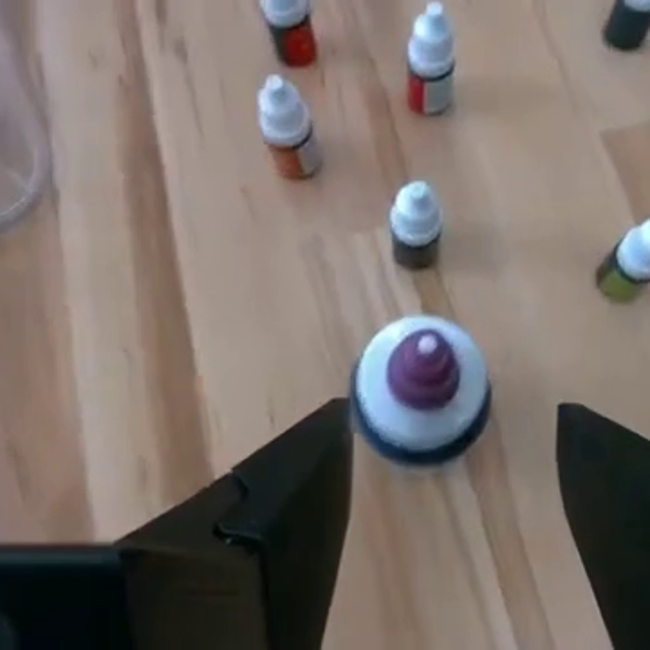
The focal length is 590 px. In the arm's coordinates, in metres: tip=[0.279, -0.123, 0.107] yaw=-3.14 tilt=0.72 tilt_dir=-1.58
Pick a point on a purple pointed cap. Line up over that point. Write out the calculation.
Purple pointed cap: at (421, 363)
Spot straight below the gripper: (461, 444)
Error right in the picture ≈ -0.009 m
Error up in the picture ≈ 0.012 m
Picture right, in the arm's axes = (cos(yaw), sin(yaw)) = (cos(-3.14), sin(-3.14)) = (-1.000, -0.002)
Picture up, in the arm's axes = (-sin(yaw), cos(yaw)) = (0.002, -1.000)
Move = error right * picture right + error up * picture up = -0.009 * (-1.000, -0.002) + 0.012 * (0.002, -1.000) = (0.009, -0.012) m
Target = tip + move = (0.279, -0.123) + (0.009, -0.012) = (0.288, -0.135) m
Length of the move = sqrt(0.009^2 + (-0.012)^2) = 0.015 m
Already lined up (within 0.02 m)? 0.015 < 0.02, so yes
